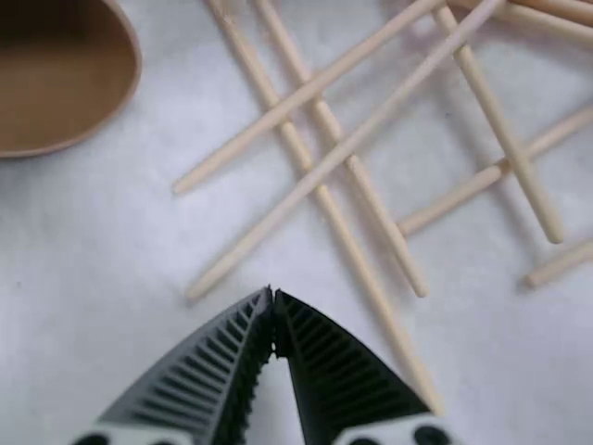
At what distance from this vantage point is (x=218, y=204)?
0.149m

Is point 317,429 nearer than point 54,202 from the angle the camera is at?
Yes

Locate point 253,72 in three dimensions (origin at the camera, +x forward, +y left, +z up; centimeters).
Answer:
(15.6, 1.6, 5.6)

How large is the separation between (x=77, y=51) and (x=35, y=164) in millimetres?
46

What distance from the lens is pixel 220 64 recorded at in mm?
160

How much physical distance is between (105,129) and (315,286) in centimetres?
10.1

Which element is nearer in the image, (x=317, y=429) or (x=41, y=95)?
(x=317, y=429)

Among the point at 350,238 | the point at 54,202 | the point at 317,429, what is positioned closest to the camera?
the point at 317,429

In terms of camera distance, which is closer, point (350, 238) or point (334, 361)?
point (334, 361)

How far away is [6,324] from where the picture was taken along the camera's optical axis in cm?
15.3

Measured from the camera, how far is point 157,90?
0.531 feet

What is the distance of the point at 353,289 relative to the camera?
0.447ft

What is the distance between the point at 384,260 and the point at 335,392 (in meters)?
0.060

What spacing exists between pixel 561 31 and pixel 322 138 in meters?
0.087

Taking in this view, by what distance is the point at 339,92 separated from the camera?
150 mm

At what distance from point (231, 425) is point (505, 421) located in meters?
0.087

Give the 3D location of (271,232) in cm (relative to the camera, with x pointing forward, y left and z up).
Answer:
(14.5, 0.9, -0.3)

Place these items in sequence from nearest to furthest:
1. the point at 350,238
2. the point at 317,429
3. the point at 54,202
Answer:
the point at 317,429
the point at 350,238
the point at 54,202

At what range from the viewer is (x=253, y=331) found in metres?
0.106

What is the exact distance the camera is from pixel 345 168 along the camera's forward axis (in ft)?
0.475

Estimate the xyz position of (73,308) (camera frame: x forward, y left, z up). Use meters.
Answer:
(0.150, 0.080, -0.030)

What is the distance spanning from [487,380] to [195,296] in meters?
0.096

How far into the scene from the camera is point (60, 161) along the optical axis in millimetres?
162
